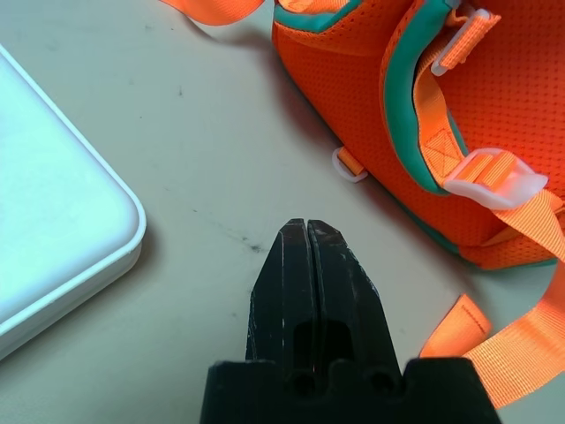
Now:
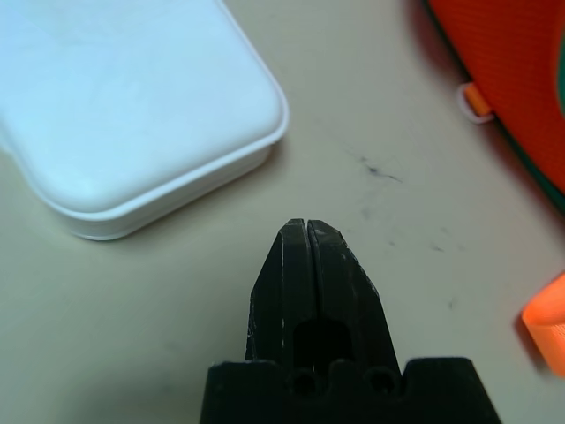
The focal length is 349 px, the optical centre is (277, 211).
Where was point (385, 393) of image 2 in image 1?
on the gripper
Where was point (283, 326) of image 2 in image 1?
on the gripper
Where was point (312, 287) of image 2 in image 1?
on the gripper
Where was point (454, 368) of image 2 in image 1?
on the gripper
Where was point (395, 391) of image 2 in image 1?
on the gripper
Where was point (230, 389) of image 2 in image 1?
on the gripper
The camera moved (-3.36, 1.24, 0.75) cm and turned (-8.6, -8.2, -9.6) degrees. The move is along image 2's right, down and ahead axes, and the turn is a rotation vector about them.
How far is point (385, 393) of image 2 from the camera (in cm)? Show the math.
In image 1: it moves with the camera, so can't triangulate
Estimated depth ≈ 6.3 cm
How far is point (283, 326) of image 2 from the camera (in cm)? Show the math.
In image 1: it moves with the camera, so can't triangulate
Estimated depth ≈ 7.9 cm
